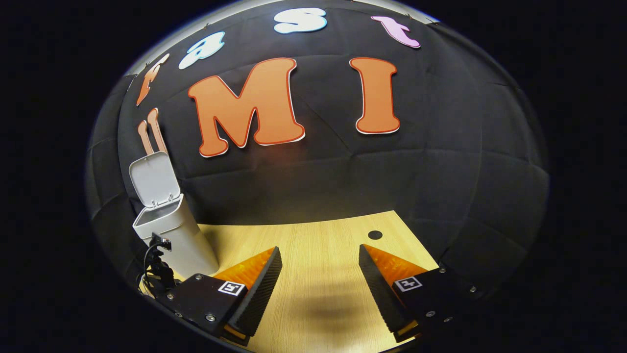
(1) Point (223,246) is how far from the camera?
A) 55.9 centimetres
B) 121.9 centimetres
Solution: A)
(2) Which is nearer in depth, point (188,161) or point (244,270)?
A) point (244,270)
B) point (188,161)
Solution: A)
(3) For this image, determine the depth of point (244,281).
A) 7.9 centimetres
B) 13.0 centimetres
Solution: A)
